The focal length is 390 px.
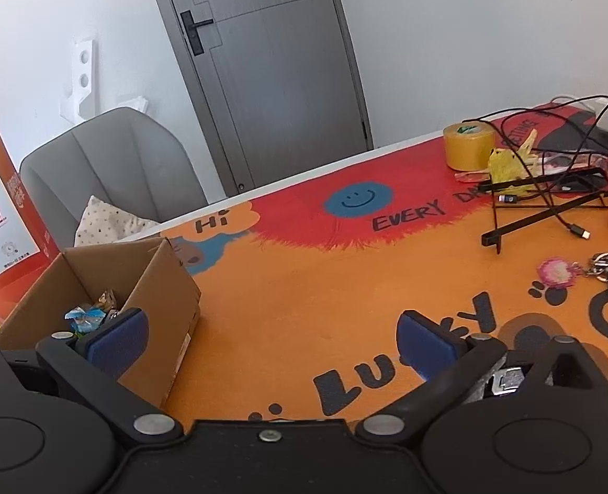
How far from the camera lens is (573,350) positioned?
7.8 cm

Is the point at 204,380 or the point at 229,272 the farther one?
the point at 229,272

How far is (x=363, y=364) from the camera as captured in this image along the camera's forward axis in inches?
12.31

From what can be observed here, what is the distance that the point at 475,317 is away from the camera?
31.7 cm

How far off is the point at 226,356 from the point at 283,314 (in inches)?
2.77

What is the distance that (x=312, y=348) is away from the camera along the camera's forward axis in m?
0.339

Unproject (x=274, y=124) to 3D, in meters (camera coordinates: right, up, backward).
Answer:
(-0.147, 0.639, -1.970)

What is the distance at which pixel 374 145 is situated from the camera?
2.111m

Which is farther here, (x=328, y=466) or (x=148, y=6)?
(x=148, y=6)

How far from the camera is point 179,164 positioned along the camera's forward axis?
976mm

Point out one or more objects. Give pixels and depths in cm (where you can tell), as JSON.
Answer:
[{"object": "wire stand", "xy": [541, 208]}, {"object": "grey chair", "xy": [112, 171], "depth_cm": 93.9}]

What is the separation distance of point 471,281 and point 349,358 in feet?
0.460

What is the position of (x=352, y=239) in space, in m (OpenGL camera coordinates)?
(0.057, 0.009, -0.457)

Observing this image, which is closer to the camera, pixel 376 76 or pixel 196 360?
pixel 196 360

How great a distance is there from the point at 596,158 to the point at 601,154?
17mm

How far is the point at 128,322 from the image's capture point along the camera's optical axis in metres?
0.117

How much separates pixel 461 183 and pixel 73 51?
6.135 ft

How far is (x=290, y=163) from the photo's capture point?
2.109 metres
